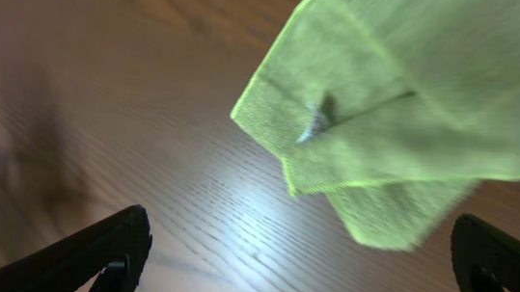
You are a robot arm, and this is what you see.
To land the fingertips on the green cloth at (451, 49), translate the gripper 4 in to the right, 1 in up and 6 in forward.
